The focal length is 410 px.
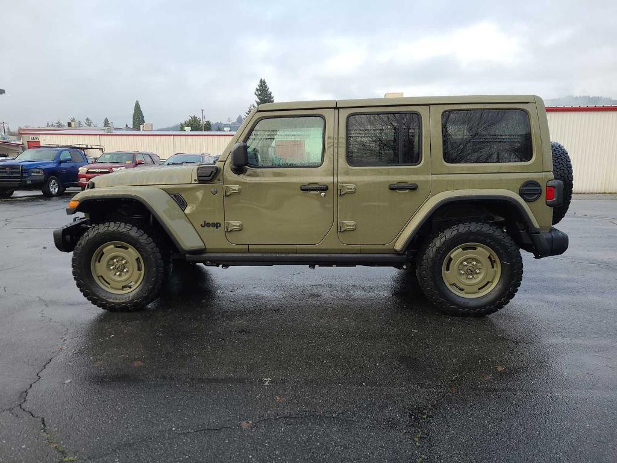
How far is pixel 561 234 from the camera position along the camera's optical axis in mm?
3912

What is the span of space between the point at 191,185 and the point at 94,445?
7.97ft

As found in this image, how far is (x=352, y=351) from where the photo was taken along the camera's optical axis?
130 inches

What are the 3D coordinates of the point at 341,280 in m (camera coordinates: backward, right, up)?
(-5.28, 0.43, -0.64)

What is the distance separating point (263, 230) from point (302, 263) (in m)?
0.51

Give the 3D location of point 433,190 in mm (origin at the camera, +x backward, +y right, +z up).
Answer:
(-3867, 1184, 385)

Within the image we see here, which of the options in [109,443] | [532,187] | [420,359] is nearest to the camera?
[109,443]

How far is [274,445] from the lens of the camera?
2209mm

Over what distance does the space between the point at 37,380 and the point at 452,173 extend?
12.4 ft

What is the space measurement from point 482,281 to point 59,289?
475 cm

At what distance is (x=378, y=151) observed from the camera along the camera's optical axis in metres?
3.95

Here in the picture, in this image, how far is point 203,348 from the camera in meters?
3.36

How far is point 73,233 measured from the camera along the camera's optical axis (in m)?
4.38

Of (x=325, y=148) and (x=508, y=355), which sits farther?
(x=325, y=148)

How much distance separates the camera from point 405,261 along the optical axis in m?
4.07

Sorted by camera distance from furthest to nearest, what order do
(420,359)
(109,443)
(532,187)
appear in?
1. (532,187)
2. (420,359)
3. (109,443)

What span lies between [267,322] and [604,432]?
262 centimetres

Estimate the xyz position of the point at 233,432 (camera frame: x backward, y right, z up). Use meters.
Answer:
(-2.31, -0.43, -1.14)

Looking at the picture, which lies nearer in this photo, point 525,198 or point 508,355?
point 508,355

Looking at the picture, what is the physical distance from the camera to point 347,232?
4008 mm

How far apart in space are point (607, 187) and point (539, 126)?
17630 millimetres

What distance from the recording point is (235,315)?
13.4 ft

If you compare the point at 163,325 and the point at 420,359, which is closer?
the point at 420,359
